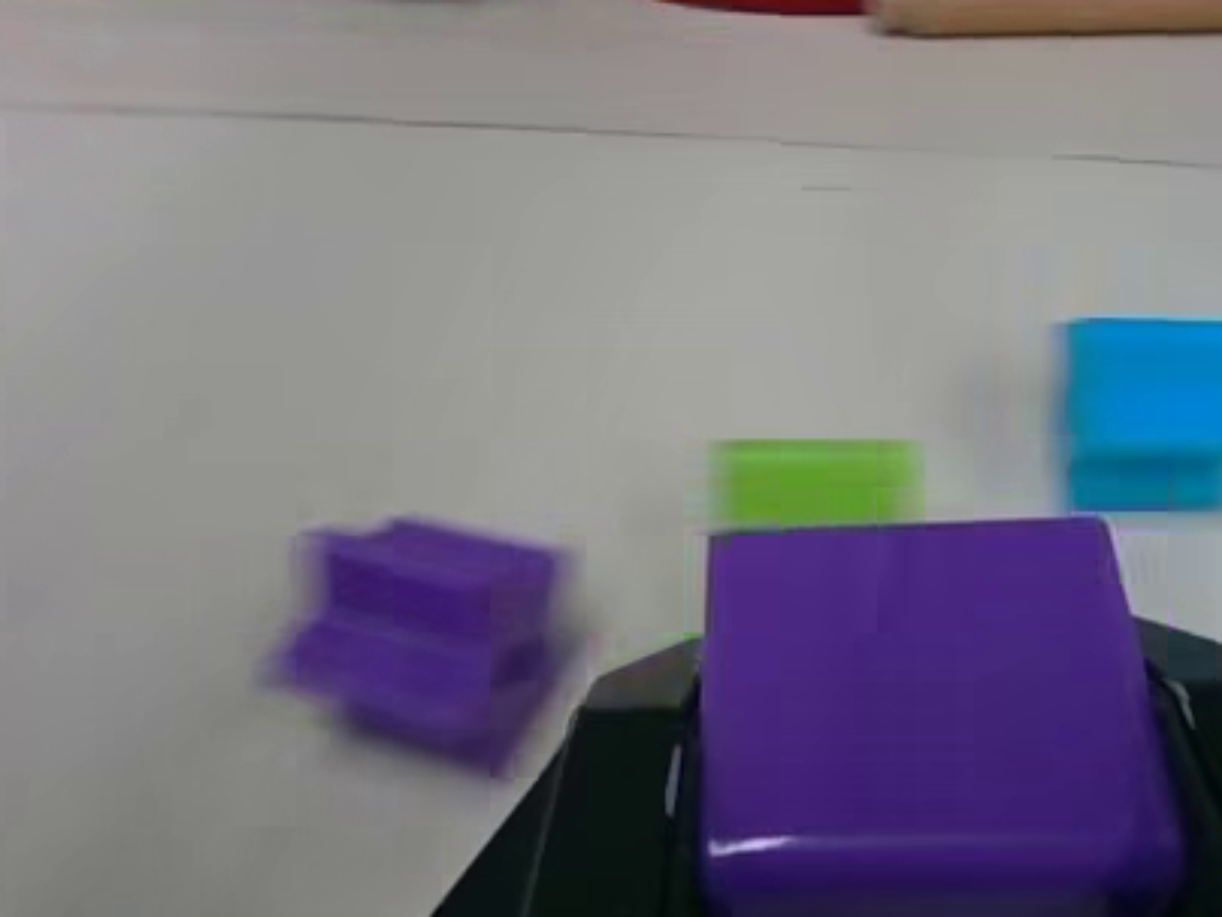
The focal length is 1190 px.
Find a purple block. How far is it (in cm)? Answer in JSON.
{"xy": [930, 770], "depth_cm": 7.1}
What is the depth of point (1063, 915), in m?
0.071
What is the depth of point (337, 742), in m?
0.176
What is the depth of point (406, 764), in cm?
17.2
